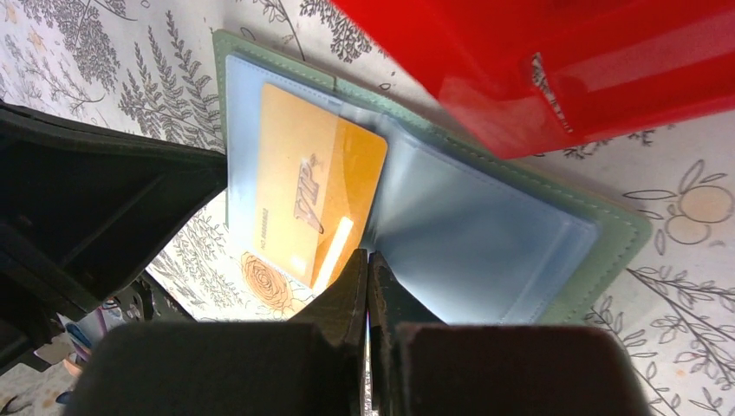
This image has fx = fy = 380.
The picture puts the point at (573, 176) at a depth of 10.2 cm.
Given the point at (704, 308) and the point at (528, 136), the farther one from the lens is the point at (704, 308).
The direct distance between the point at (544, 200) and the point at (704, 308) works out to 4.9 cm.
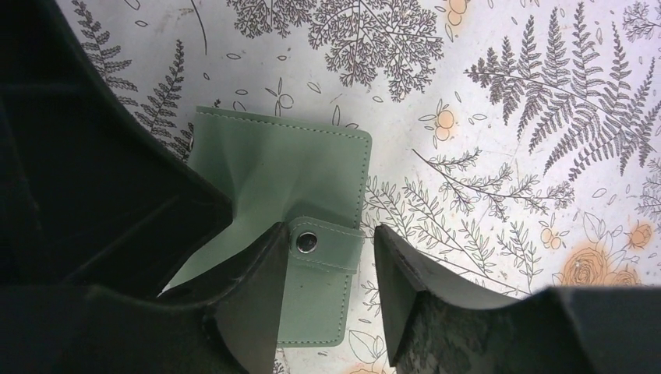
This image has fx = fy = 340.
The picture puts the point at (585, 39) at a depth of 20.1 cm.
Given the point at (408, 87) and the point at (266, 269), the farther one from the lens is the point at (408, 87).
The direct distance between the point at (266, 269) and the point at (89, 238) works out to 4.4 cm.
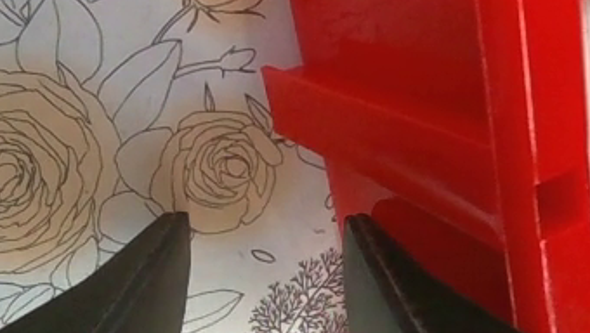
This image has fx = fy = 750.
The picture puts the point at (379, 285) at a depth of 10.8 cm.
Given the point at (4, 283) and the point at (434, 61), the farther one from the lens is the point at (4, 283).
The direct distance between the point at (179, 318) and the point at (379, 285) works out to 4.5 cm.
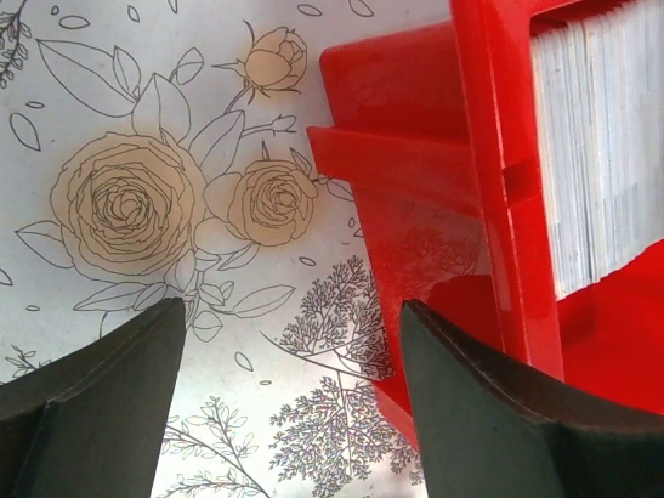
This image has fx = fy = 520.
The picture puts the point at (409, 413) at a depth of 17.4 cm.
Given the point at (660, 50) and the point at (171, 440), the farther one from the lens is the point at (171, 440).
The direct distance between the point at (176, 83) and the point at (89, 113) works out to 2.3 cm.
